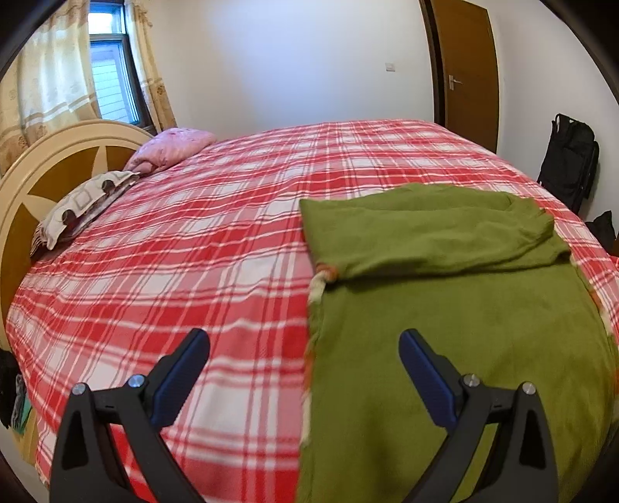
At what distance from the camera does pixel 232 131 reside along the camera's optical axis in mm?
1993

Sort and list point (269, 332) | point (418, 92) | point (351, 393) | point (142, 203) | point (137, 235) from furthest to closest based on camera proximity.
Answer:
point (418, 92) → point (142, 203) → point (137, 235) → point (269, 332) → point (351, 393)

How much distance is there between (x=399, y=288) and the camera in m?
0.22

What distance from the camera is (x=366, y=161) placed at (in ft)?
1.72

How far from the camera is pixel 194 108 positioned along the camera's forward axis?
1777mm

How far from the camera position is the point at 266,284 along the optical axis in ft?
0.86

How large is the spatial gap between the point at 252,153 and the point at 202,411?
2.779 feet

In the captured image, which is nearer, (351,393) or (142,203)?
(351,393)

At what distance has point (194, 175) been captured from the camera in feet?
2.41

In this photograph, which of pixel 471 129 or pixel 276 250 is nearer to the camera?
pixel 276 250

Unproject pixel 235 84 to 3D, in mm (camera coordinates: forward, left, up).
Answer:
(1682, 624, 1675)

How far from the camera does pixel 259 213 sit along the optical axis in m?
0.41

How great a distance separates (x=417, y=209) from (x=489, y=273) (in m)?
0.14

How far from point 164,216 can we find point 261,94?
1931 millimetres

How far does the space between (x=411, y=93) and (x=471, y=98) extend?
0.67 m

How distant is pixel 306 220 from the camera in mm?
313

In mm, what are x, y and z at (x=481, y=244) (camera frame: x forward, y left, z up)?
(235, -223, 25)

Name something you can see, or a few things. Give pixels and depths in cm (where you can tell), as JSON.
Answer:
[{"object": "rounded headboard", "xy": [58, 170]}, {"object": "red plaid bedspread", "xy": [193, 252], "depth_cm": 35.6}, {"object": "patterned pillow", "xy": [81, 209]}, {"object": "pink pillow", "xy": [174, 147], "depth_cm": 108.3}, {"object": "sweater", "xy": [464, 309], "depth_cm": 18.7}]
